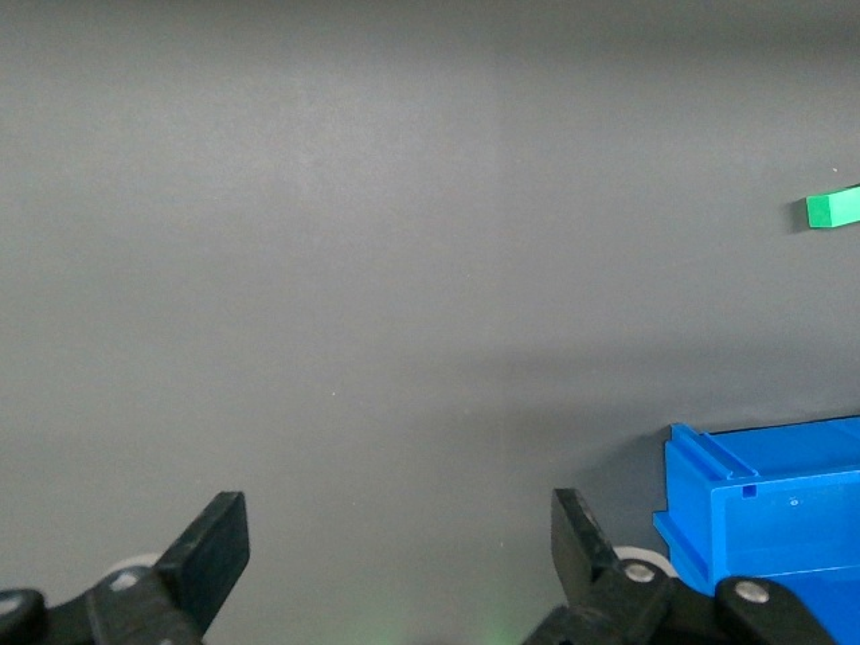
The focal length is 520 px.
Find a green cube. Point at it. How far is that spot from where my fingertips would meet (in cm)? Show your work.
Where the fingertips would meet: at (401, 525), depth ~ 16.4 cm
Green cube: at (831, 208), depth ~ 54.6 cm
Ahead = object depth - fingertip depth = 54.6 - 16.4 = 38.2 cm
Right of the fingertips ~ 43.0 cm
Down from the fingertips ~ -18.9 cm
Total distance = sqrt(ahead**2 + right**2 + down**2) = sqrt(38.2**2 + 43.0**2 + (-18.9)**2) = 60.5 cm
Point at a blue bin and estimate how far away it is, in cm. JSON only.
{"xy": [747, 523], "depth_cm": 64.4}
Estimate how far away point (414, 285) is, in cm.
59.5
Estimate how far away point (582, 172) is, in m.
0.569
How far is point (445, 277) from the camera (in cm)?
59.3
